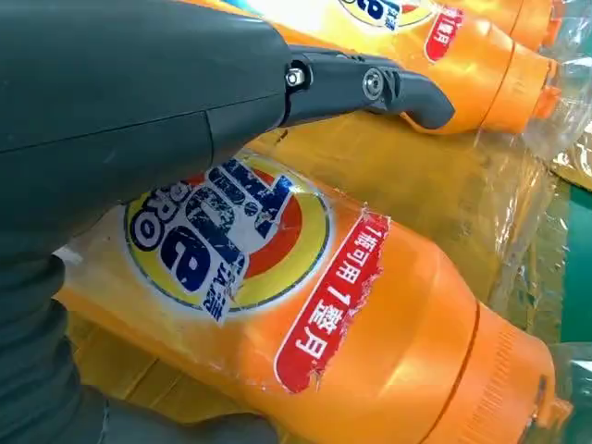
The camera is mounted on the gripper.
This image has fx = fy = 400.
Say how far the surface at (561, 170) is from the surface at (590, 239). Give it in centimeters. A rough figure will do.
It's about 4 centimeters.

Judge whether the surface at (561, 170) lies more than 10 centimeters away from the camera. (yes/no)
Yes

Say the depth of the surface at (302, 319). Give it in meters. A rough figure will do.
Approximately 0.10 meters.

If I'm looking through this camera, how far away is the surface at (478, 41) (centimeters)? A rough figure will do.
Around 18 centimeters.

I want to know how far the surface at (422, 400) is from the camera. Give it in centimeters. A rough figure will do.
About 9 centimeters from the camera.

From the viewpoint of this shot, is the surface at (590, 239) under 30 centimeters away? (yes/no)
Yes

